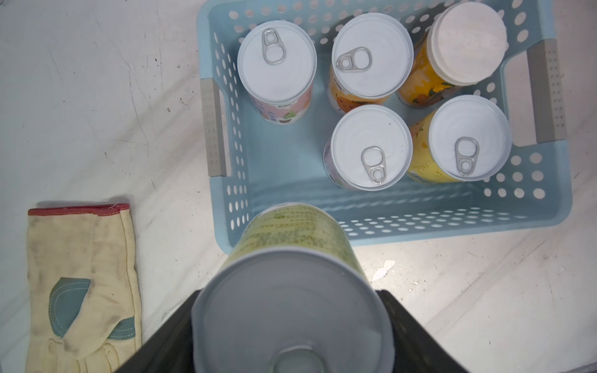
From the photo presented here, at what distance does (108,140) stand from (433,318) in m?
0.45

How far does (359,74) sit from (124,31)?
0.30 metres

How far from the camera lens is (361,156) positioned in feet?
0.64

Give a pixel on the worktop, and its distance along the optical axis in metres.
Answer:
(97, 97), 0.268 metres

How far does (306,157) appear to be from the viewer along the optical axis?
25.8 centimetres

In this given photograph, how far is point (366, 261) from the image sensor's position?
10.10 inches

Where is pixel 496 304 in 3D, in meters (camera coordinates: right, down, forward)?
(0.245, 0.137, 0.252)

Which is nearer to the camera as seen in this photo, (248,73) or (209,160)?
(209,160)

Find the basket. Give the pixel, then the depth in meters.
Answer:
[403, 223], 0.207 meters

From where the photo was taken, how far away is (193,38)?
0.870ft

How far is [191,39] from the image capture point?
0.27 metres

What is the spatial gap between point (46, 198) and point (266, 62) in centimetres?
32.5

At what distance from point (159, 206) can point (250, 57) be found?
7.86 inches

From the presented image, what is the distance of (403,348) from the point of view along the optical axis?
2.58 inches

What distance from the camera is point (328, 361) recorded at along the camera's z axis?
0.06 meters

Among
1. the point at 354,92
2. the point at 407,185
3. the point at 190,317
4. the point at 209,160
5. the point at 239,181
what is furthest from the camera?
the point at 407,185

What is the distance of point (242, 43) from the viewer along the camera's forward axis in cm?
19.8

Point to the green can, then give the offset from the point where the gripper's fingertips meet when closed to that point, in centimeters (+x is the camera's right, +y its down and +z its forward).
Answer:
[290,232], offset (-0.1, -3.2, -0.9)

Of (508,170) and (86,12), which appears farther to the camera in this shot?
(86,12)

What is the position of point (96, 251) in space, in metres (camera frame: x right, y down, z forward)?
(-0.237, 0.076, 0.252)
